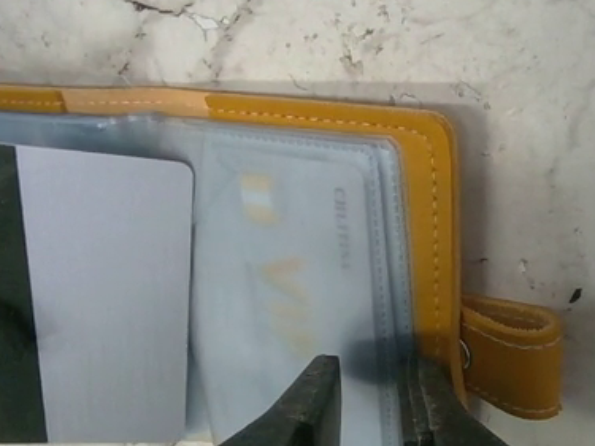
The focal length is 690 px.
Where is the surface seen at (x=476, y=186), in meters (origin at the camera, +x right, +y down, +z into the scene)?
(0.035, -0.007, 0.131)

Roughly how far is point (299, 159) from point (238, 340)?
0.053 meters

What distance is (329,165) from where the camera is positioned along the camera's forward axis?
13.5 centimetres

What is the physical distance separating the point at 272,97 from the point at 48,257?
0.218ft

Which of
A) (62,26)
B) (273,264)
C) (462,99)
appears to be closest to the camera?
(462,99)

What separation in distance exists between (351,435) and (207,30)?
3.77 inches

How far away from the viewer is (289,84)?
0.147 metres

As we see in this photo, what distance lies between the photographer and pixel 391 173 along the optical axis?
129mm

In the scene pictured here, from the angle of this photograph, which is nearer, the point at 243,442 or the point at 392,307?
the point at 243,442

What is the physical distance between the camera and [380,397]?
15.0 cm

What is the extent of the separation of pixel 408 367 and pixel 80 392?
0.308 feet

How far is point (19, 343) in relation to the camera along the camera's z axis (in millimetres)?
173

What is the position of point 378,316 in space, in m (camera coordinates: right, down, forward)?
(0.017, 0.020, 0.142)

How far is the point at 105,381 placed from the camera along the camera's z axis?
0.597ft

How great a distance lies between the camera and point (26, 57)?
0.188 m

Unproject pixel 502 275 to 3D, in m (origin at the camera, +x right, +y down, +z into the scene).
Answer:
(0.042, 0.011, 0.135)

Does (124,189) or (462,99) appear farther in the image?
(124,189)

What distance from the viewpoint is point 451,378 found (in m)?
0.138

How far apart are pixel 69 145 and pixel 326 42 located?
0.235ft

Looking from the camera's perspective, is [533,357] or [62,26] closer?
[533,357]

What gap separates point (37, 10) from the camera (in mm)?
180

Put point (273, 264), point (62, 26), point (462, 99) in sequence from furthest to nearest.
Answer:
point (62, 26) → point (273, 264) → point (462, 99)

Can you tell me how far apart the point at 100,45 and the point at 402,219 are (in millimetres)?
87
